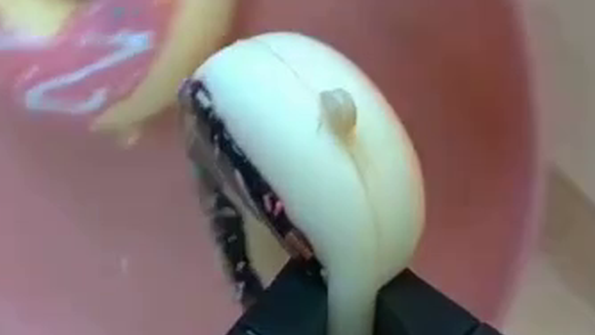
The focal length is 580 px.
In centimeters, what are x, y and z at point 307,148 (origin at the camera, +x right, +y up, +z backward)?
(0.2, 0.3, -9.1)

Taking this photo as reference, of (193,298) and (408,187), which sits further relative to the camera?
(193,298)

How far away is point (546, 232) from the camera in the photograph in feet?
0.48

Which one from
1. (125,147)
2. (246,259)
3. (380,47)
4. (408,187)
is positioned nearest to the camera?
(408,187)

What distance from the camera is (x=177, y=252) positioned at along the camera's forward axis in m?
0.17

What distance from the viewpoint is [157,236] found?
0.575ft

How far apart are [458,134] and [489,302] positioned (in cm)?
4.3

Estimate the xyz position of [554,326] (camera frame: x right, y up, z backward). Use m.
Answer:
(0.067, -0.042, -0.149)

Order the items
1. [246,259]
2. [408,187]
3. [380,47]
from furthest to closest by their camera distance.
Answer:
[380,47], [246,259], [408,187]

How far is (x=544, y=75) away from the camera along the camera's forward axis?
5.46 inches

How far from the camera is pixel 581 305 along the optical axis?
14.6 cm

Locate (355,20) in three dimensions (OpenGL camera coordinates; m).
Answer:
(0.014, 0.036, -0.143)

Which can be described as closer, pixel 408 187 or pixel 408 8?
pixel 408 187

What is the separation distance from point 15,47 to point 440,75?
105mm

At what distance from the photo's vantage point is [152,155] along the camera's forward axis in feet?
0.56

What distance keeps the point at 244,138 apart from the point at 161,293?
97mm

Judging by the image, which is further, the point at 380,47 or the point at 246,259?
the point at 380,47

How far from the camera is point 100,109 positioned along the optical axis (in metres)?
0.14

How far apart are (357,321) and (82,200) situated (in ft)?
0.41

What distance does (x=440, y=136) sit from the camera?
14.3cm

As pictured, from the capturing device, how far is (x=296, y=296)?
83mm

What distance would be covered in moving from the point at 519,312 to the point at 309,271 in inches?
3.36

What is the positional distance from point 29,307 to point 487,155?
0.15m
